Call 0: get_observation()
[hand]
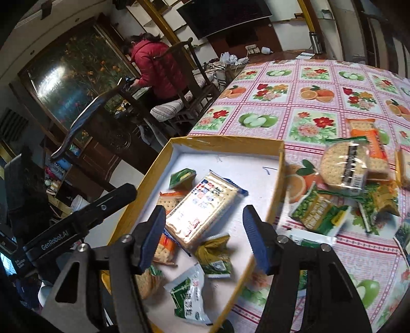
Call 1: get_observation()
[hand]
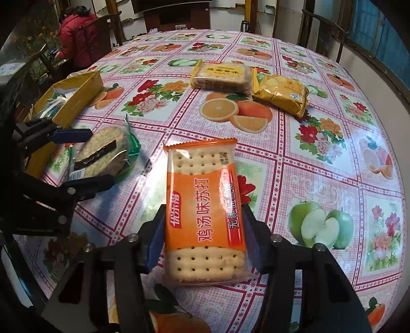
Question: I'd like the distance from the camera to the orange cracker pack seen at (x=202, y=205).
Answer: 104 mm.

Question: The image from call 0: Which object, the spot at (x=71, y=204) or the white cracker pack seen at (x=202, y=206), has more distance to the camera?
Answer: The spot at (x=71, y=204).

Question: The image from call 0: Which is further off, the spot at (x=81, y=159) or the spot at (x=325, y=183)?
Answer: The spot at (x=81, y=159).

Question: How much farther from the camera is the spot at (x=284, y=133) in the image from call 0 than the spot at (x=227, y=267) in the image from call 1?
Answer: 159 mm.

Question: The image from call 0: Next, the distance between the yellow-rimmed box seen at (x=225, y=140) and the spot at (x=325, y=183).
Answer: 163 mm.

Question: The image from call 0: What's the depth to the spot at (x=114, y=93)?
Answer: 503 mm.

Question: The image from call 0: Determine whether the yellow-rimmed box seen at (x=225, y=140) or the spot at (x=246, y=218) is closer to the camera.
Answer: The spot at (x=246, y=218).

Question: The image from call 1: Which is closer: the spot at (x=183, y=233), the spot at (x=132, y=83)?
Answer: The spot at (x=183, y=233).

